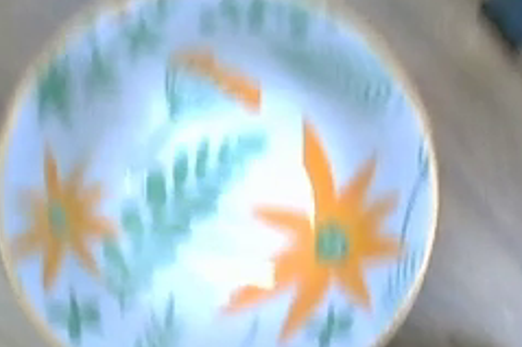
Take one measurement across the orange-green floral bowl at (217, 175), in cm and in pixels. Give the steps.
True size ≈ 12.0 cm
Opposite edges: (52, 44), (385, 340)
Apparent size = √((385 - 52)² + (340 - 44)²) = 446 px
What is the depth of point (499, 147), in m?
0.31
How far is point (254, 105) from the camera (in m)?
0.28
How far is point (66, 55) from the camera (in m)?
0.23
